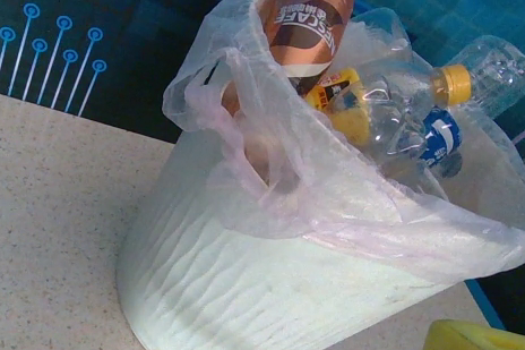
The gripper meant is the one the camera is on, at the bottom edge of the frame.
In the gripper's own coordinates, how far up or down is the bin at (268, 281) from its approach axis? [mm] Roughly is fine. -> 122 millimetres down.
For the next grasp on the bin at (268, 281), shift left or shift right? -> Right.
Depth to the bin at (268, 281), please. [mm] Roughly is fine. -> About 295 millimetres.
